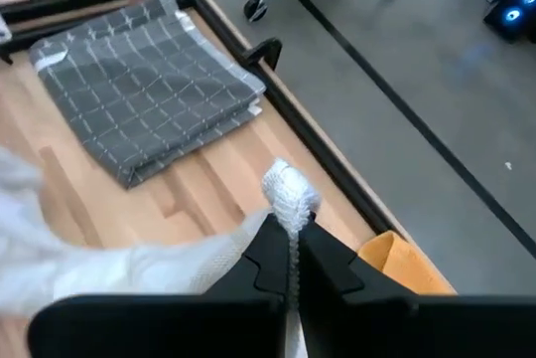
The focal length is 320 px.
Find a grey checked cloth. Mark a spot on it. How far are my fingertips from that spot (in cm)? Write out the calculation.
Where the fingertips would meet: pixel (290, 232), depth ≈ 10.9 cm
Grey checked cloth: pixel (153, 94), depth ≈ 45.7 cm
Forward = object depth − fingertip depth = 45.7 − 10.9 = 34.8 cm
Right of the fingertips ≈ -16.1 cm
Down from the fingertips ≈ -13.5 cm
Distance = √(forward² + right² + down²) = √(34.8² + (-16.1)² + (-13.5)²) = 40.7 cm
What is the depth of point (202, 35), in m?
0.532
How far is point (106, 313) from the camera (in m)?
0.034
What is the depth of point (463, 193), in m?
1.501
